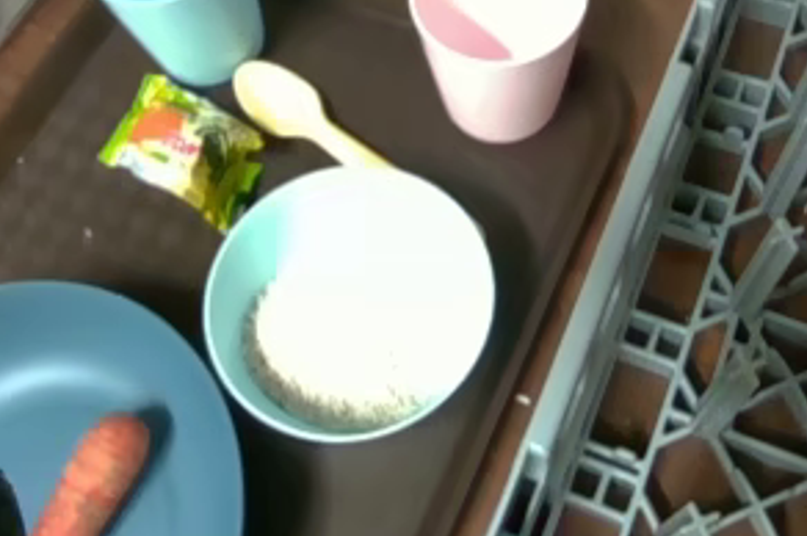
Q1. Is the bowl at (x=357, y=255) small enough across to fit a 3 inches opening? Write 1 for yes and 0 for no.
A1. 0

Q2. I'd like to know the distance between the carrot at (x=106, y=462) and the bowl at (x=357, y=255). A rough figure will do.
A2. 5 inches.

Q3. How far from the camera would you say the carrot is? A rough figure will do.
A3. 14 inches.

